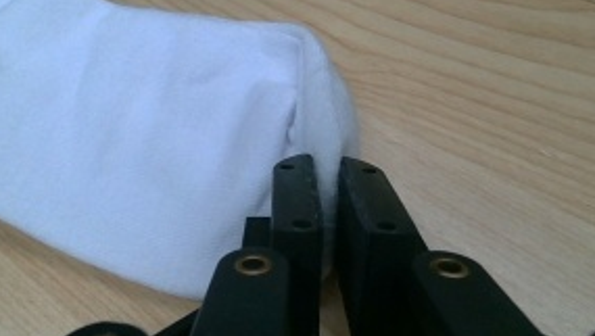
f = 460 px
Prompt: Estimate depth: the spot at pixel <122, 63>. No need to be exact.
Response: 13 centimeters.

Prompt: At what distance from the camera does the spot at pixel <403, 280> appear? No need to be exact.
Response: 7 centimeters.

Prompt: The spot at pixel <195, 247> is how far from the camera? No need to be exact.
Response: 10 centimeters.

Prompt: How far does the camera sit from the spot at pixel <159, 115>? No need to be exact.
Response: 12 centimeters.

